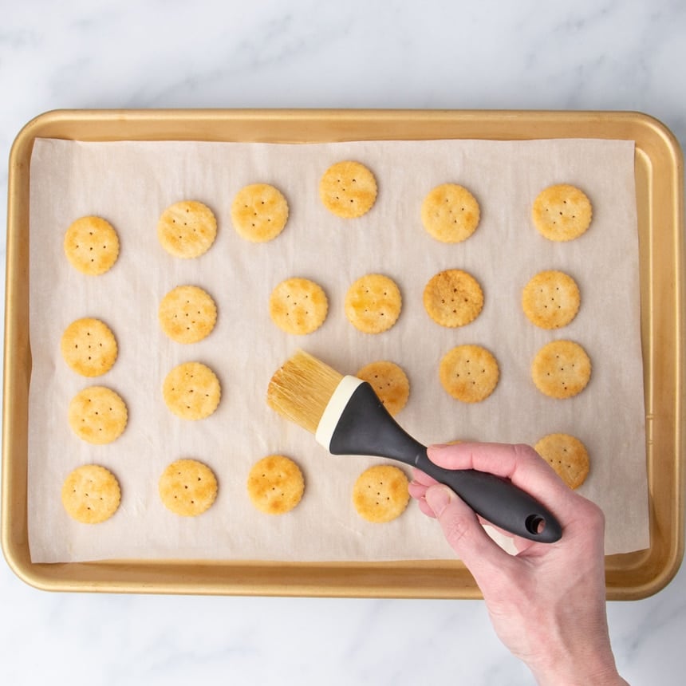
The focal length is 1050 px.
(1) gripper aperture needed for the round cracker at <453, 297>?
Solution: around 4.1 centimetres
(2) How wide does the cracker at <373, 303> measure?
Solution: around 4.1 centimetres
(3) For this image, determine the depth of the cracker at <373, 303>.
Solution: around 71.4 centimetres
